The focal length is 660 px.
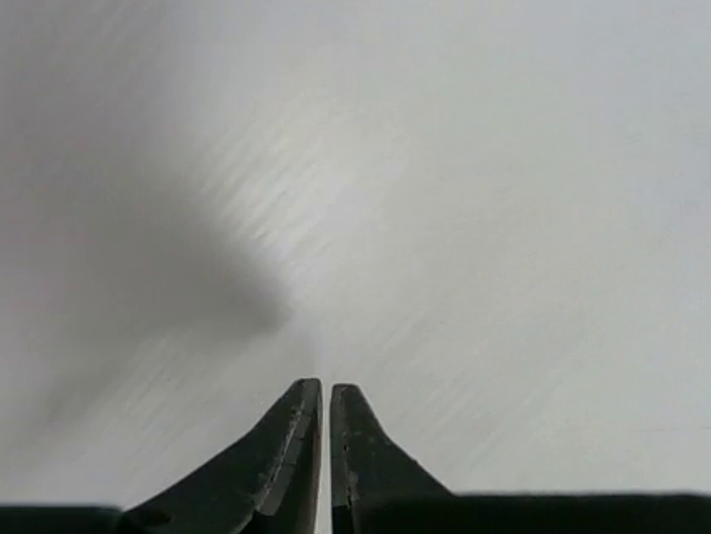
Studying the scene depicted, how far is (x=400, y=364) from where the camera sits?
0.18m

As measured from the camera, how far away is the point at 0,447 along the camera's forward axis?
0.487 ft

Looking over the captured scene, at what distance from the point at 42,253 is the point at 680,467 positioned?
248mm

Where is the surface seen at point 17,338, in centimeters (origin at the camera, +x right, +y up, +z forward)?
(-7.4, -1.6, 14.2)

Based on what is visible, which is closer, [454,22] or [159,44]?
[159,44]

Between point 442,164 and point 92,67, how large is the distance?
0.08 meters

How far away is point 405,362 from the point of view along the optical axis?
7.30 inches

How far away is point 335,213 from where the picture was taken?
0.16m

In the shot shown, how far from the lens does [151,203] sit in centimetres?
14.3

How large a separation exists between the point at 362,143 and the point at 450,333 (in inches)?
2.48

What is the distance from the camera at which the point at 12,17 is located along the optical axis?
0.12 meters

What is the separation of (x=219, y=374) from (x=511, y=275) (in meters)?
0.09

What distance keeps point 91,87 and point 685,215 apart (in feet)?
0.57

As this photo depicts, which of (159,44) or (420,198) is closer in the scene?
(159,44)

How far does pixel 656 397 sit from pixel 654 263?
57 mm

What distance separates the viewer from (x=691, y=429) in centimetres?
25.3

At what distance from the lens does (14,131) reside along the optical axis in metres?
0.13

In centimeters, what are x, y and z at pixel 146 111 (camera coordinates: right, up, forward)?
(-4.3, 3.2, 13.6)

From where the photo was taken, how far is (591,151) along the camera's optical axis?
0.18 metres

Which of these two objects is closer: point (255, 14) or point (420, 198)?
point (255, 14)

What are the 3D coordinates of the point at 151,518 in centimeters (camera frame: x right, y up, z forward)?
(-2.3, -2.8, 7.0)
